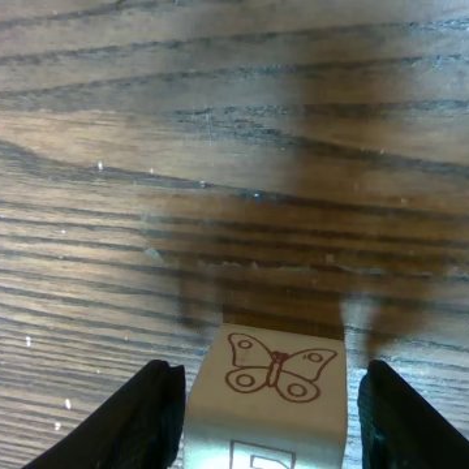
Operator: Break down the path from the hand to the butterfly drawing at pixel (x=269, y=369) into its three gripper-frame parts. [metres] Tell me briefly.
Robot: 0.004 metres to the right, 0.007 metres up and 0.003 metres back.
